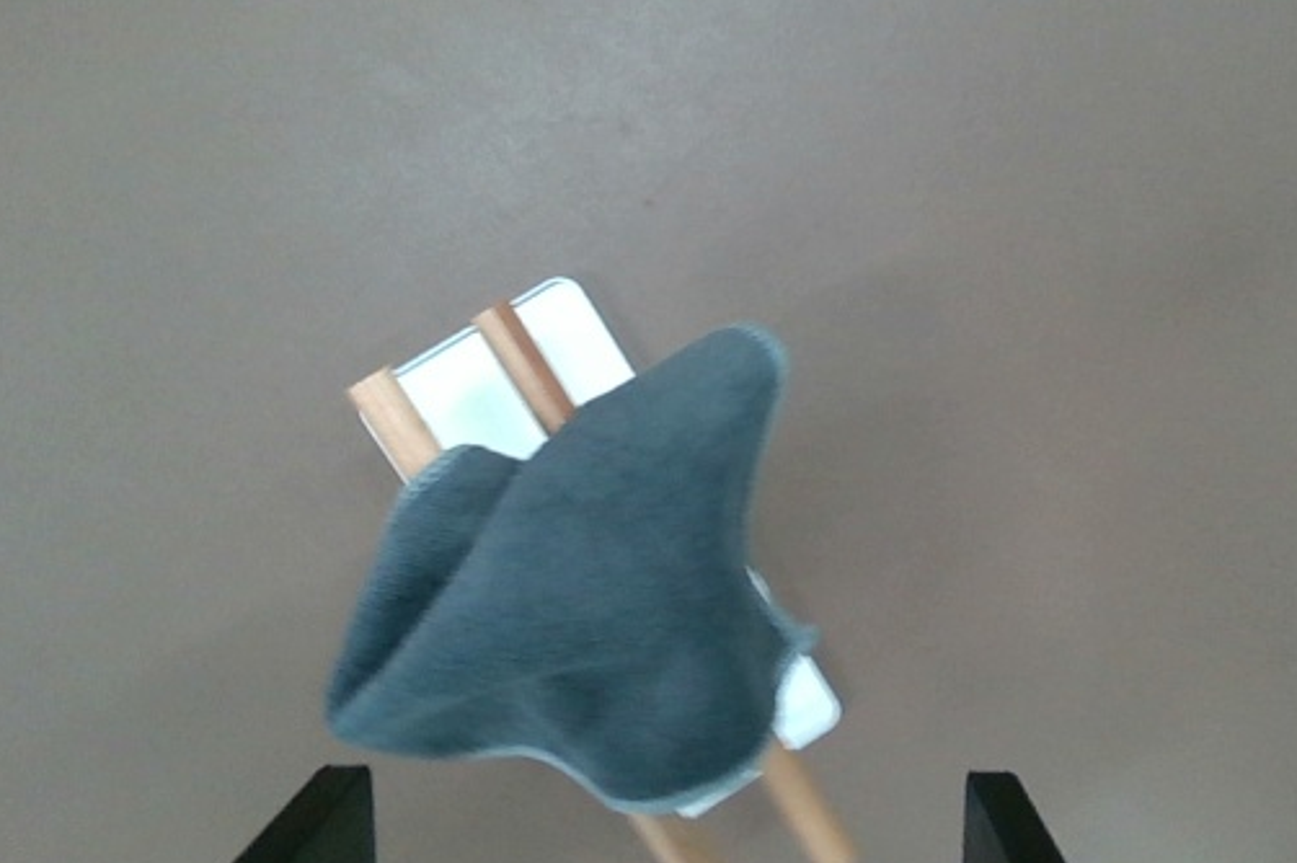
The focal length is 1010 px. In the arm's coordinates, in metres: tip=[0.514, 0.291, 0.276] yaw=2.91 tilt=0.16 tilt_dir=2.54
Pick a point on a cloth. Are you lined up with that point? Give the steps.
Cloth: pixel (564, 608)
Spot straight below the gripper: (635, 558)
Gap right in the picture ≈ -0.021 m
Gap up in the picture ≈ -0.012 m
Picture right, in the arm's axes = (cos(yaw), sin(yaw)) = (cos(2.91), sin(2.91)) = (-0.973, 0.230)
Picture up, in the arm's axes = (-sin(yaw), cos(yaw)) = (-0.230, -0.973)
Move = gap right · picture right + gap up · picture up = -0.021 · (-0.973, 0.230) + (-0.012) · (-0.230, -0.973) = (0.023, 0.007) m
New position = tip + move = (0.514, 0.291) + (0.023, 0.007) = (0.537, 0.298) m
Length of the move = √(0.023² + 0.007²) = 0.024 m
Lined up (within 0.02 m)? 0.024 ≥ 0.02, so no
